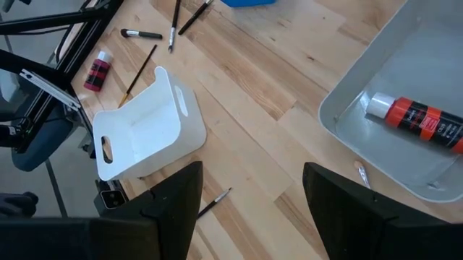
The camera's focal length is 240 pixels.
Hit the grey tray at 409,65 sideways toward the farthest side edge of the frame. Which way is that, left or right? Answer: left
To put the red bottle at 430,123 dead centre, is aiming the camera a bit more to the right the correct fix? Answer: yes
